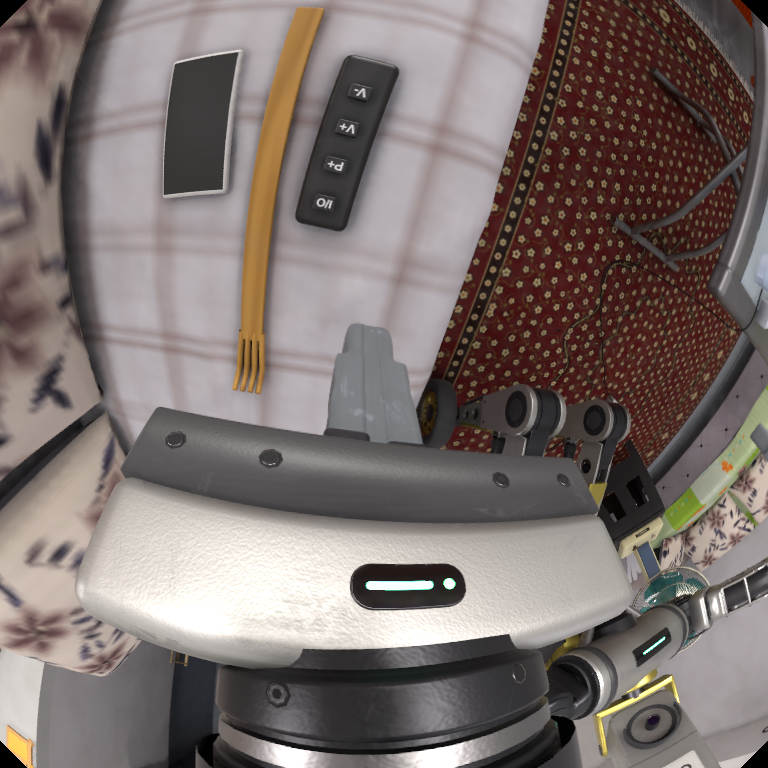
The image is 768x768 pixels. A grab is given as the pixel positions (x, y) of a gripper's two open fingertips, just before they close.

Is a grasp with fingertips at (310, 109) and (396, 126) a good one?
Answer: Yes

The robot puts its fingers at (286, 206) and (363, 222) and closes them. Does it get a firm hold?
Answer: No

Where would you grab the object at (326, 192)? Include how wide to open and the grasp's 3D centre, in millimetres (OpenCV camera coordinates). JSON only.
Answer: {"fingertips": [[306, 133], [383, 151]], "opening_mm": 72, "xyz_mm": [-34, -213, 219]}

